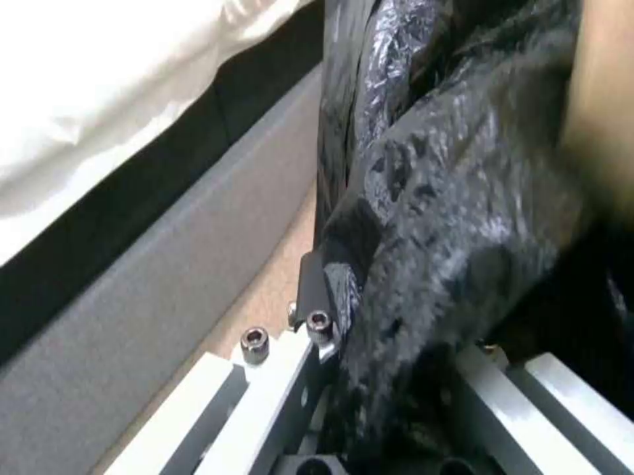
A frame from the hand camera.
Operator: What depth does the camera see pixel (x=270, y=124) at in centimetres? Just the number.
Robot: 63.5
Operator: Check: pixel (x=259, y=404) nearer than 3.1 centimetres to camera? (Y/N)
Robot: N
Operator: How far would I have to move to get from pixel (x=100, y=351) to pixel (x=270, y=124) in a straight line in centimetres? Just the number.
Robot: 40.0
Operator: What's the camera's distance to pixel (x=69, y=37) in centimetres? Just the number.
Robot: 29.4
Operator: Pixel (x=274, y=128) vs pixel (x=72, y=76): is the first one farther from the camera? (Y/N)
Robot: Y
Operator: Now determine: pixel (x=203, y=406) or pixel (x=100, y=351), which is farther from the camera?
Robot: pixel (x=100, y=351)
